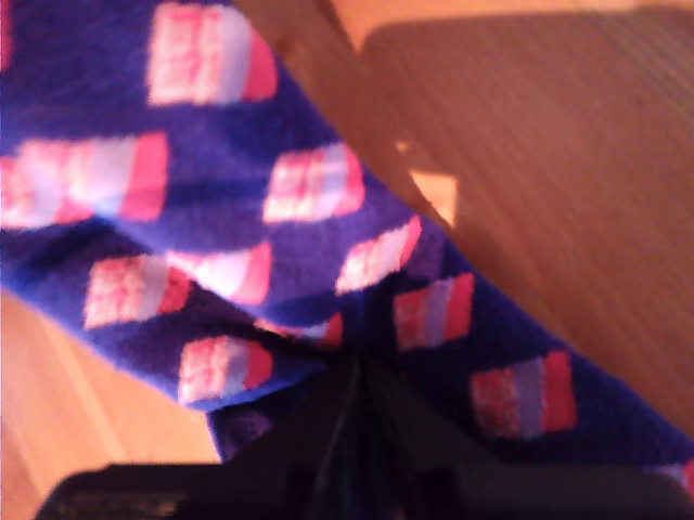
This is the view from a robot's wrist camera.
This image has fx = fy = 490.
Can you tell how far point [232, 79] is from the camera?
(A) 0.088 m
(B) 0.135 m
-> (A) 0.088 m
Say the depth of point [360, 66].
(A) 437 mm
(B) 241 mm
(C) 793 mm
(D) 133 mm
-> (D) 133 mm
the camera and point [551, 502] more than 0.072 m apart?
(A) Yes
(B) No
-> (B) No
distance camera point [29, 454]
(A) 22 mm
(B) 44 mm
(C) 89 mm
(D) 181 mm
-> (D) 181 mm
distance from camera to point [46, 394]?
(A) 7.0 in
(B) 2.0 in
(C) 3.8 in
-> (A) 7.0 in
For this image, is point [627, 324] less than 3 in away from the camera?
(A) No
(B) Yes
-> (A) No
